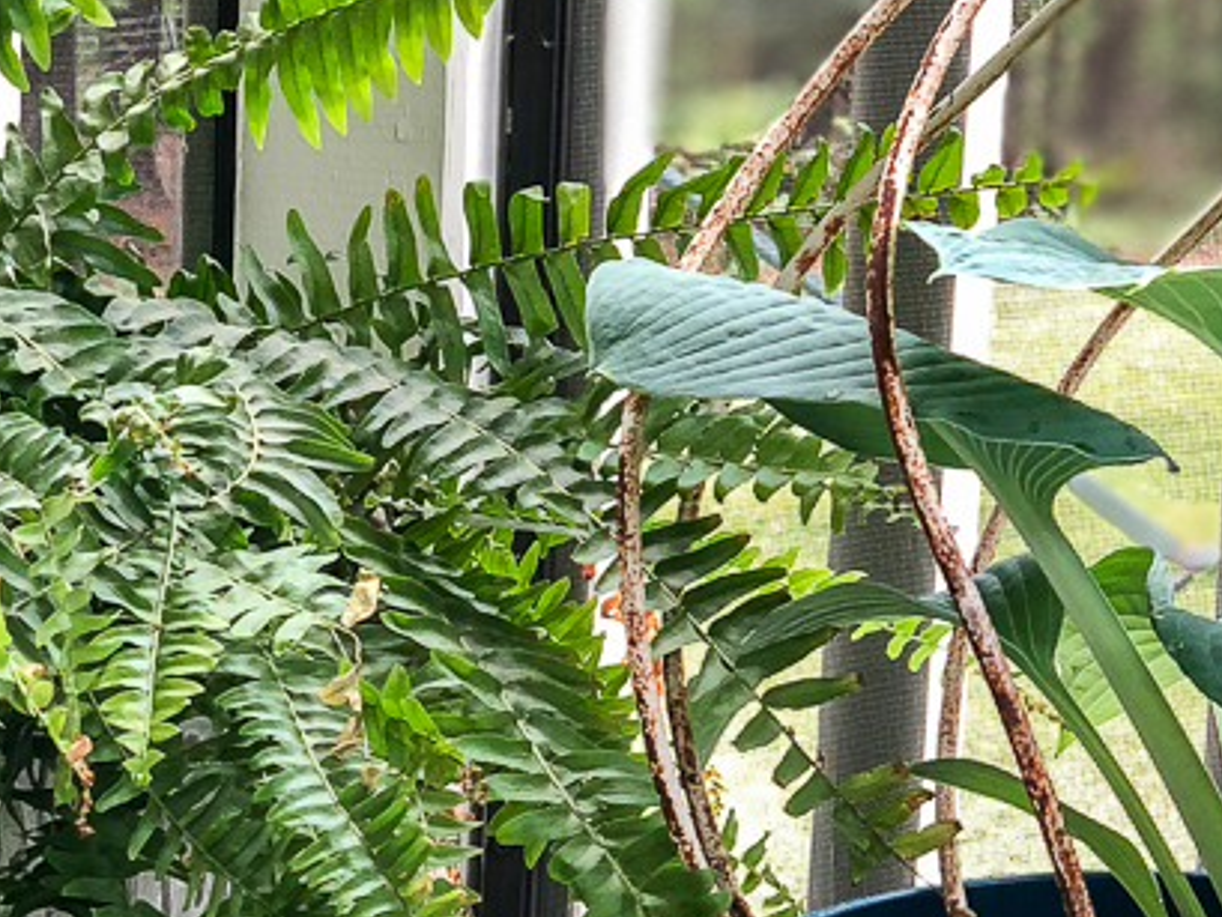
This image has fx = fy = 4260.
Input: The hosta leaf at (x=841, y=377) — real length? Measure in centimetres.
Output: about 15.5 cm
